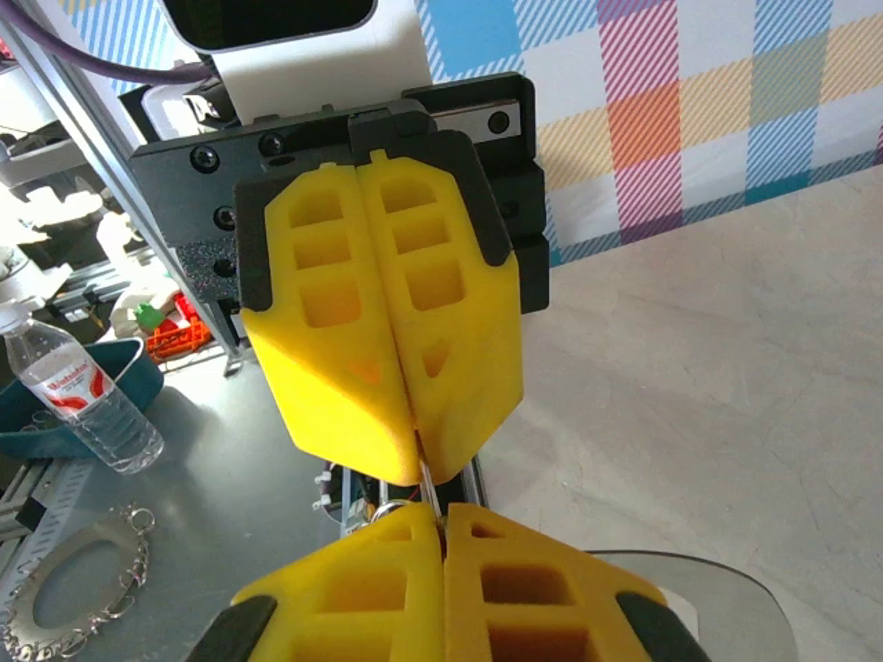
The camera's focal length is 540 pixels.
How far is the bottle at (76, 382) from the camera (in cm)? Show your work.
Real span: about 6.3 cm
Edges: (50, 409), (95, 364)
Span in the image = sqrt((95 - 50)^2 + (409 - 364)^2) = 64 px
Depth = focal length * real span / span in the image = 540 * 6.3 / 64 = 53.2 cm
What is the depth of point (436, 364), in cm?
8.9
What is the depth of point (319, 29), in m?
0.125
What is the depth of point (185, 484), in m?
0.594
